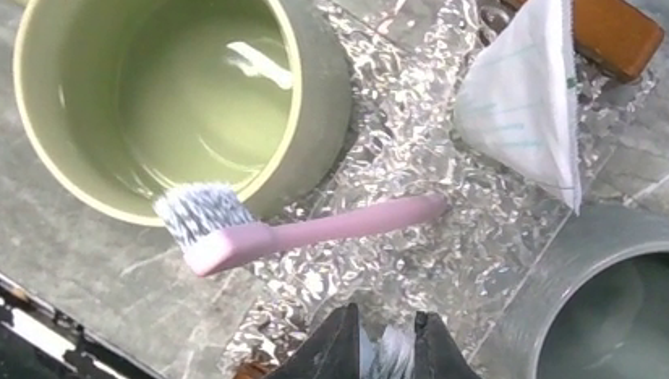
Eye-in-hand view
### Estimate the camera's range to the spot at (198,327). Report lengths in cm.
32.3 centimeters

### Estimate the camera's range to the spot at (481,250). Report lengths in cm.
24.0 centimeters

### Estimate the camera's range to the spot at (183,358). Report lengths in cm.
32.5 centimeters

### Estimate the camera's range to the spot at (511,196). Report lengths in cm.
23.8 centimeters

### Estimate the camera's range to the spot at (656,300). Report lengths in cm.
29.3 centimeters

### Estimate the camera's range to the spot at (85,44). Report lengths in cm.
25.9 centimeters

